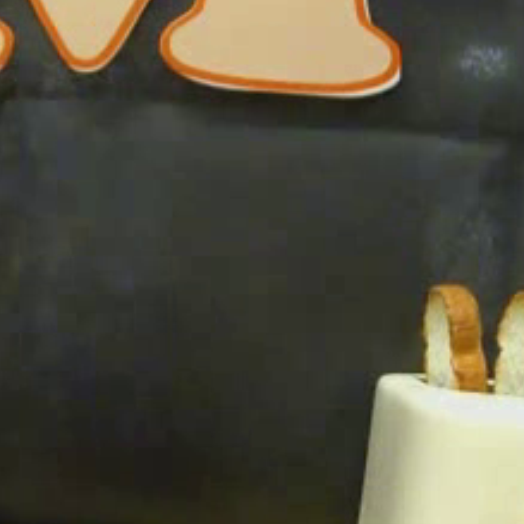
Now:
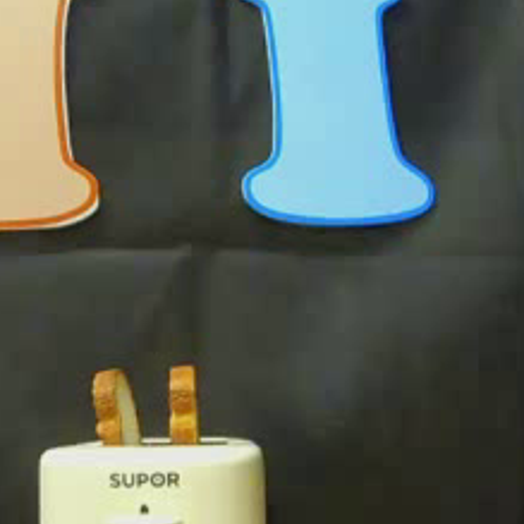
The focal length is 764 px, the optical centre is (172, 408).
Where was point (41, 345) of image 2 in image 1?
[318, 242]
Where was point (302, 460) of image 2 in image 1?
out of view
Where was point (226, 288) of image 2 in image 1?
out of view
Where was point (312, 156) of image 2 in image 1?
out of view
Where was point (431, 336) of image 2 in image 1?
out of view
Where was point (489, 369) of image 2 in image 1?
out of view
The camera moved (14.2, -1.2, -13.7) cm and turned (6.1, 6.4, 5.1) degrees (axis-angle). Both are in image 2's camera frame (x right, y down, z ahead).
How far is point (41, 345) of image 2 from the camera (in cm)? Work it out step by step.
Same point in image 1: (318, 242)
Lens distortion: too large to triangulate
Estimated depth ≈ 63.3 cm
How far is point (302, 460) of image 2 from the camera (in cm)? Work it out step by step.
Same point in image 1: out of view, so can't triangulate
Estimated depth ≈ 64.0 cm
